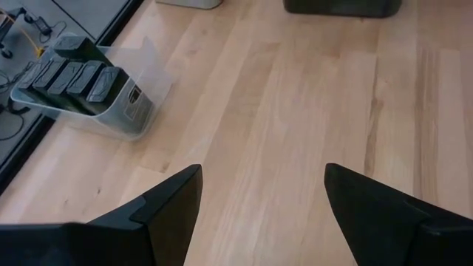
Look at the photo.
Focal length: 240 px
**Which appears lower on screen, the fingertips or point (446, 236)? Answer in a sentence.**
In the image, point (446, 236) appears lower than the fingertips.

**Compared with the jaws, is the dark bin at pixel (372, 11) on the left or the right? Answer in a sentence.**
Aligning the TCP with the dark bin at pixel (372, 11) requires a shift to the right.

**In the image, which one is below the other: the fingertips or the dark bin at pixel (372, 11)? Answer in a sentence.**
In the image, the fingertips are below the dark bin at pixel (372, 11).

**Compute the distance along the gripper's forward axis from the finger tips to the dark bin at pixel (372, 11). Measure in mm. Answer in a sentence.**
The along-axis distance from the fingertips to the dark bin at pixel (372, 11) works out to 298 mm.

